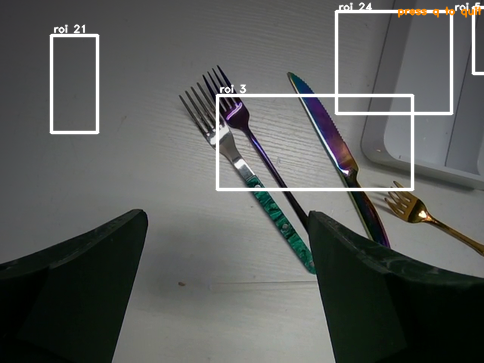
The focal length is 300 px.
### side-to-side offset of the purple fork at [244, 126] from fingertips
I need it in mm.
right: 12

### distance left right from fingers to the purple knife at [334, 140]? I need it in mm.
right: 102

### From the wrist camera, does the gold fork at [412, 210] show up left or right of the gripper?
right

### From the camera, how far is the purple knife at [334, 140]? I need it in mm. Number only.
295

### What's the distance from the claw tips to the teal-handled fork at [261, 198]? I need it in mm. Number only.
137

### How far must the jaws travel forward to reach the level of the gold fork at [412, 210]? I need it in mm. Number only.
90

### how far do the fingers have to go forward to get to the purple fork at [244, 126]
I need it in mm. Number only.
144

